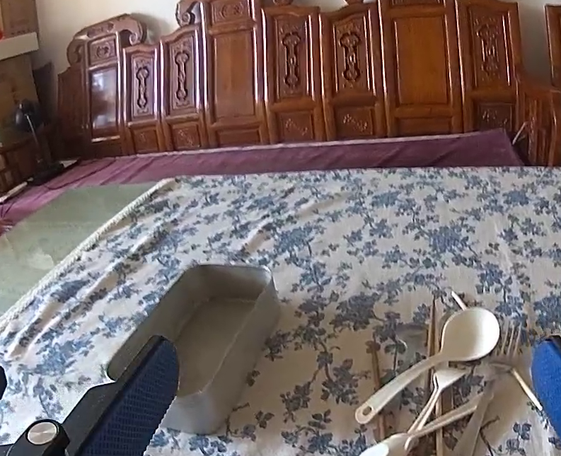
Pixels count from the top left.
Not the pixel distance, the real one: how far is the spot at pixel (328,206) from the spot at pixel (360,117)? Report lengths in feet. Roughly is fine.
3 feet.

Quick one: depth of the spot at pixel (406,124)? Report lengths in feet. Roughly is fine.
5 feet.

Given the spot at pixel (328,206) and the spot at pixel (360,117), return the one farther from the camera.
The spot at pixel (360,117).

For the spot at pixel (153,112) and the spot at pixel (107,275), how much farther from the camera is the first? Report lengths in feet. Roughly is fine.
4 feet.

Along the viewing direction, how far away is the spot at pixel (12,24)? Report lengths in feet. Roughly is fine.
6 feet.

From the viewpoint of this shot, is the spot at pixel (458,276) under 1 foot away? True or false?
False.

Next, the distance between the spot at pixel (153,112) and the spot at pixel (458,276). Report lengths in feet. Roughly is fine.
5 feet.

